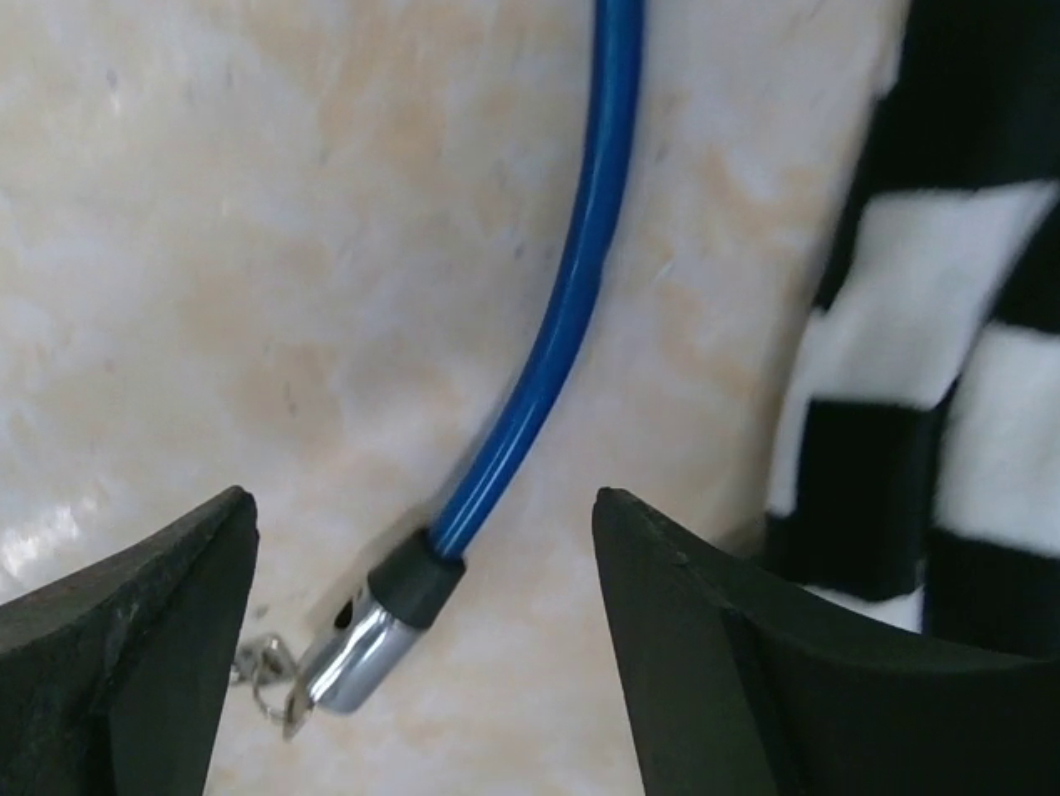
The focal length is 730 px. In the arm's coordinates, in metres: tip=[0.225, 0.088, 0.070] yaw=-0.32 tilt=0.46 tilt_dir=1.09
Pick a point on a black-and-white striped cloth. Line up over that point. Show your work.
Black-and-white striped cloth: pixel (962, 487)
Going straight down, the gripper lands at: (416, 385)
Error right in the picture ≈ 0.151 m
Error up in the picture ≈ -0.023 m
Picture right, in the arm's axes = (cos(yaw), sin(yaw)) = (cos(-0.32), sin(-0.32)) = (0.949, -0.315)
Picture up, in the arm's axes = (-sin(yaw), cos(yaw)) = (0.315, 0.949)
Move = error right * picture right + error up * picture up = 0.151 * (0.949, -0.315) + (-0.023) * (0.315, 0.949) = (0.136, -0.069) m
Target = tip + move = (0.225, 0.088) + (0.136, -0.069) = (0.361, 0.019) m
Length of the move = sqrt(0.136^2 + (-0.069)^2) = 0.153 m
Lined up before moving (within 0.02 m)? 0.153 >= 0.02, so no
